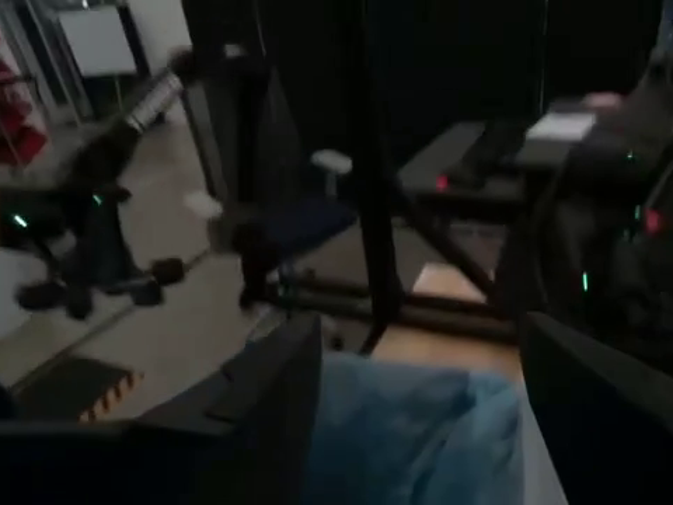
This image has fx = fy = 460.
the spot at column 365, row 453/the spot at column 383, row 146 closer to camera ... the spot at column 365, row 453
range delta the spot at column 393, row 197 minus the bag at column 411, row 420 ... 28.3 cm
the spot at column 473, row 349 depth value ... 64.3 cm
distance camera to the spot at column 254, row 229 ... 76.3 cm
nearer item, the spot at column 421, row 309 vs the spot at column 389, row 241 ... the spot at column 389, row 241
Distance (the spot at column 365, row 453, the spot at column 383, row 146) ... 34.8 cm
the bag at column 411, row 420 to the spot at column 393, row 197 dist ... 33.3 cm
